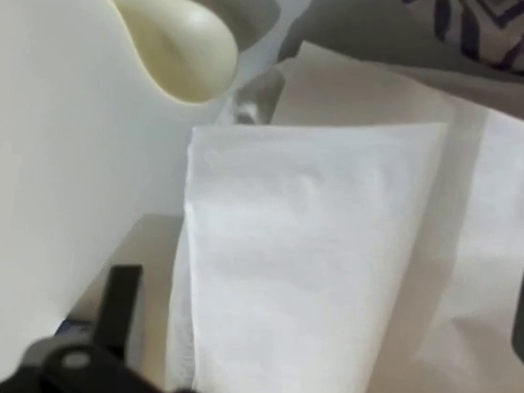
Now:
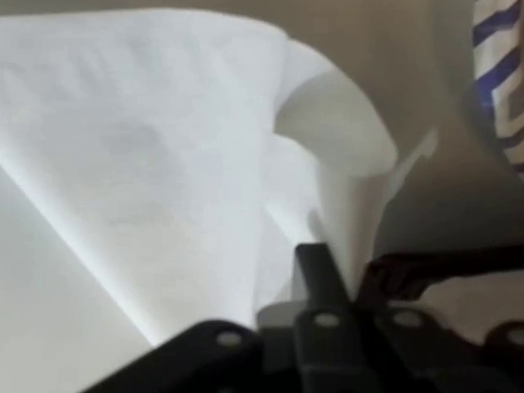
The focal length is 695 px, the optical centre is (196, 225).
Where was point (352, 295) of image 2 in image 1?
on the gripper
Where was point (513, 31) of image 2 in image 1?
out of view
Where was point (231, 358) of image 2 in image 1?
on the gripper
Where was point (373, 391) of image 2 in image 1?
on the gripper
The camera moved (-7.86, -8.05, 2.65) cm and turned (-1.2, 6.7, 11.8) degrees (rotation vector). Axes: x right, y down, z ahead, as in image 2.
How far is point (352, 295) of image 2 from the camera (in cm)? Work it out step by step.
Match in image 1: it moves with the camera, so can't triangulate
Estimated depth ≈ 14.7 cm
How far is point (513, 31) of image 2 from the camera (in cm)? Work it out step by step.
Match in image 1: out of view, so can't triangulate
Estimated depth ≈ 19.3 cm
